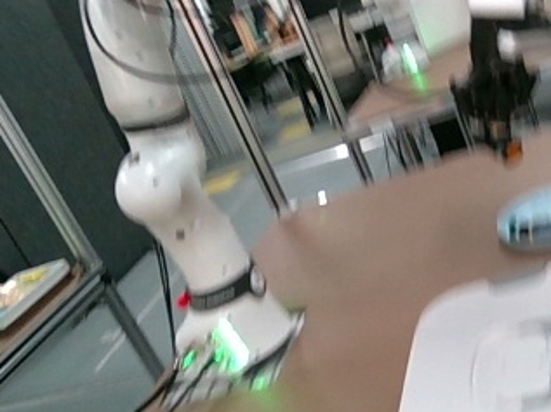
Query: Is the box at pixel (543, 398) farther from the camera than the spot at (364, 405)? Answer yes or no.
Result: no
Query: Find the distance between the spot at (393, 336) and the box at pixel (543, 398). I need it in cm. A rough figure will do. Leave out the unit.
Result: 49
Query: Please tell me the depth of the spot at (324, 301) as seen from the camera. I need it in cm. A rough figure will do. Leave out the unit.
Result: 123
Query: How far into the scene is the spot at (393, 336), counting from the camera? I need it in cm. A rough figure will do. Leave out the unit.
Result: 102
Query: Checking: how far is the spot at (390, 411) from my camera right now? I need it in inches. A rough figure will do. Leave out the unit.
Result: 34
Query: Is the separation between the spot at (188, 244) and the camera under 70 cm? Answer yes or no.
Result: no
